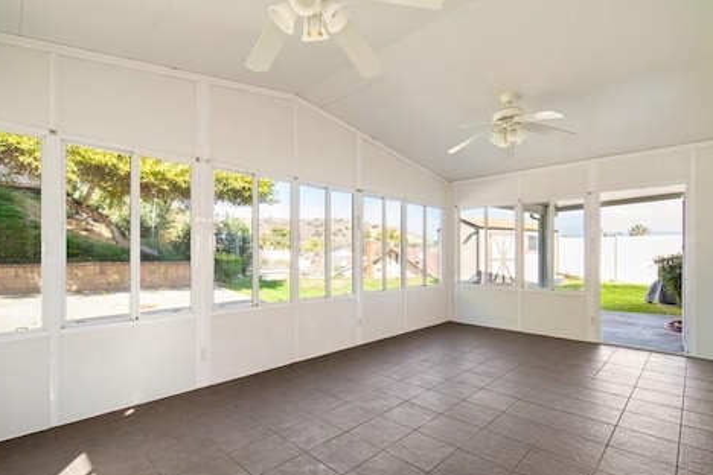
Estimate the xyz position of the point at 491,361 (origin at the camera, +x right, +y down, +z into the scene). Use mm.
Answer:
(1749, 1617, 4497)

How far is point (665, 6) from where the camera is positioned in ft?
8.92

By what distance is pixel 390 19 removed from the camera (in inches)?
125

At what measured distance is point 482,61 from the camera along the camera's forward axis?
11.8ft

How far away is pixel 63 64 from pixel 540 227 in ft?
21.1

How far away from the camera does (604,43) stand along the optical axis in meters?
3.13

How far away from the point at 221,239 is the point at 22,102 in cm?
190

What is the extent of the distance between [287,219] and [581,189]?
14.8 feet

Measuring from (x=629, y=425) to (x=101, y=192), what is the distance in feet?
16.4

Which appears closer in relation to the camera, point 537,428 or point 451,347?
point 537,428

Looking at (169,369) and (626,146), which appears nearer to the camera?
(169,369)

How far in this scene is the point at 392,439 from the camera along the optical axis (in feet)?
8.72

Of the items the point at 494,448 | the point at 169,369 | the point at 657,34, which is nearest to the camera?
the point at 494,448

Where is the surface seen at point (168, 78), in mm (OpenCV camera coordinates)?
(-1845, -1549, 3811)

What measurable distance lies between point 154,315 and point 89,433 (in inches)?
42.9

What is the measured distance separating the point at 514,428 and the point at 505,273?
4.12m

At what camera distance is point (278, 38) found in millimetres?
2420

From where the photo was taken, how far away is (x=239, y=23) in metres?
3.18

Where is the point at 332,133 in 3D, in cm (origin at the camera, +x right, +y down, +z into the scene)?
(-31, -144, 528)

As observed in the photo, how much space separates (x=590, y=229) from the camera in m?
5.42

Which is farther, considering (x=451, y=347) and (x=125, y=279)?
(x=451, y=347)

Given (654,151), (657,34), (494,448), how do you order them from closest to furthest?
(494,448), (657,34), (654,151)

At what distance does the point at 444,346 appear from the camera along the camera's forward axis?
208 inches
